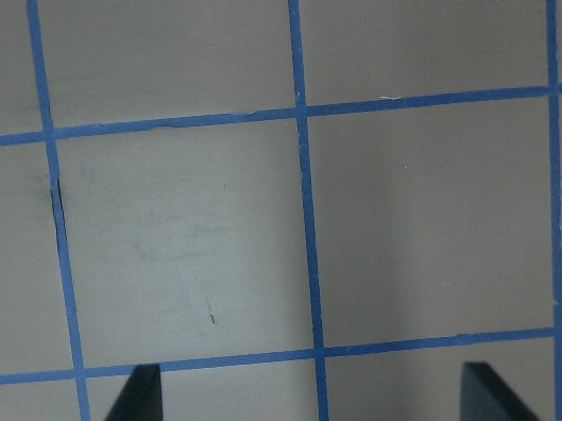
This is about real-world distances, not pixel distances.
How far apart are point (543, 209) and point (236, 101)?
31.6 centimetres

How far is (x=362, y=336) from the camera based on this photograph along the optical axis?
19.51 inches

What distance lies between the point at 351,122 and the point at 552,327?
289mm

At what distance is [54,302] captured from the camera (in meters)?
0.483

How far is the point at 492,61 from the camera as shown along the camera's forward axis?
46.3 centimetres

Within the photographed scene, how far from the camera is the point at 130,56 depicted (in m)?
0.454

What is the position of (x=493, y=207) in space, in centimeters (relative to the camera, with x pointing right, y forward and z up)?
(20.6, 48.2, 0.3)

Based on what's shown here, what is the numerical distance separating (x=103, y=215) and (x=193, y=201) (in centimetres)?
8.8

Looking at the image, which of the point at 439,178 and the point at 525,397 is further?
the point at 525,397

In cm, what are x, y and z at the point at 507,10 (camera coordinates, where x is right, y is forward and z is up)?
(21.2, 45.7, 18.7)

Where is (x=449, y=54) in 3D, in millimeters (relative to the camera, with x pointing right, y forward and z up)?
(159, 461, 147)

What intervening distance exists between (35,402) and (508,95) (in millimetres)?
555

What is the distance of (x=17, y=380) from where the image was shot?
1.615 feet

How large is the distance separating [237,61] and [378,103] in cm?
13.9

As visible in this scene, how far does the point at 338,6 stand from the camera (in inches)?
17.82

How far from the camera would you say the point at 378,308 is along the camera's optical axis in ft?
1.615

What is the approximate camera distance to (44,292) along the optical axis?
1.578 feet

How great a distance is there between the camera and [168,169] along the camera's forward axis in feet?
1.537

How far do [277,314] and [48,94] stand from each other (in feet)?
1.000

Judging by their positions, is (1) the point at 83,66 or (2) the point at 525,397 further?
(2) the point at 525,397

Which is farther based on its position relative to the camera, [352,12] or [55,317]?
[55,317]
